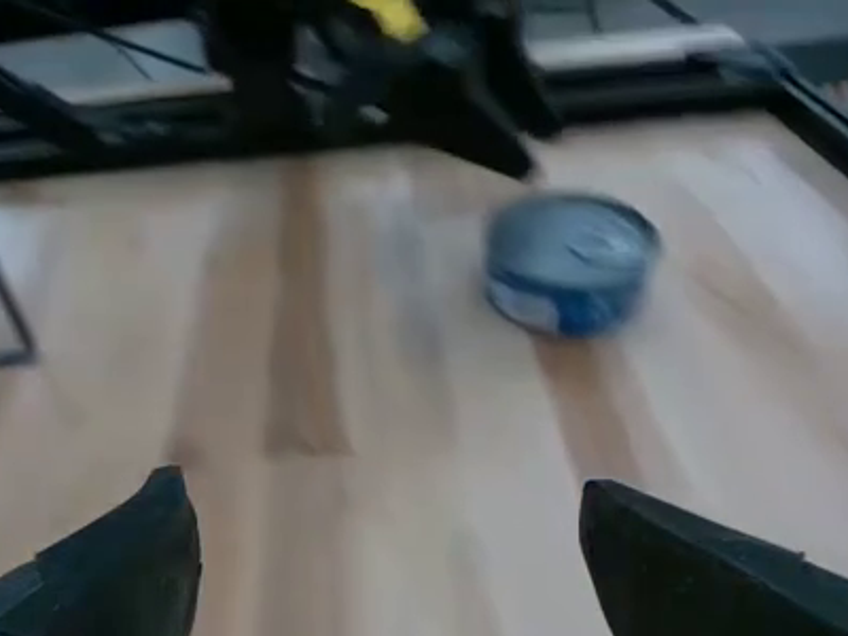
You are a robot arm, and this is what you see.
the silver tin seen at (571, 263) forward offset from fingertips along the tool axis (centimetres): 24.0
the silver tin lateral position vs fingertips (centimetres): right by 10.4
